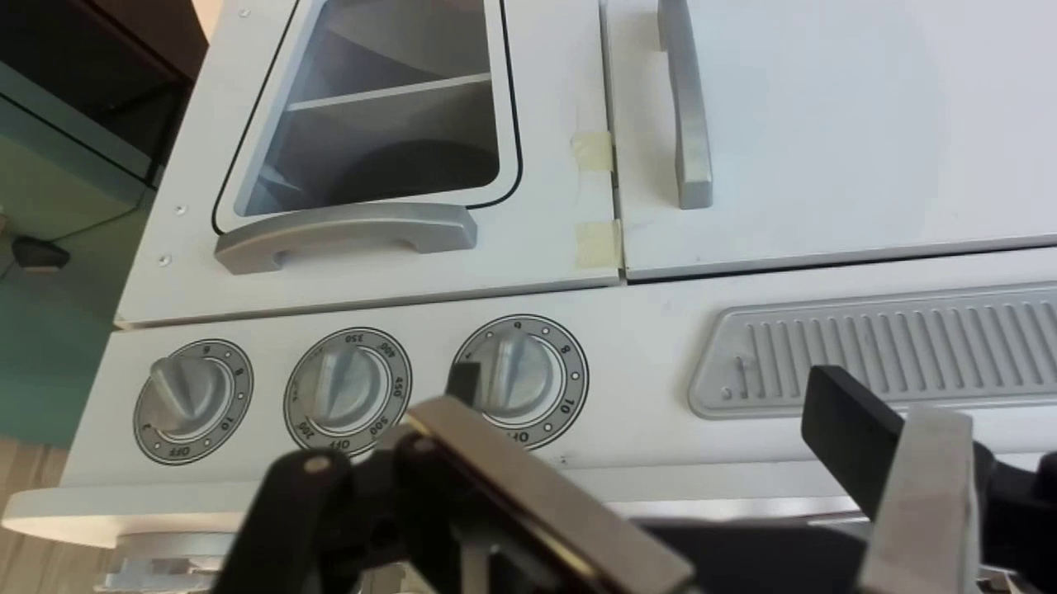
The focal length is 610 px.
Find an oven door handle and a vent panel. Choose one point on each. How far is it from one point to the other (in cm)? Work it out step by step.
Oven door handle: pixel (346, 230), depth: about 25.9 cm
Vent panel: pixel (870, 350), depth: about 21.6 cm
Difference in the image plane: about 20.5 cm
Depth difference = 25.9 - 21.6 = 4.3 cm
Distance = sqrt(difference in the image plane^2 + depth difference^2) = sqrt(20.5^2 + 4.3^2) = 20.9 cm
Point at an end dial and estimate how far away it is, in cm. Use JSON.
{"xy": [186, 393], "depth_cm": 25.6}
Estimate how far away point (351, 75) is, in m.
0.396
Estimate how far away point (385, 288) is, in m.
0.269
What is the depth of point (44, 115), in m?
1.172
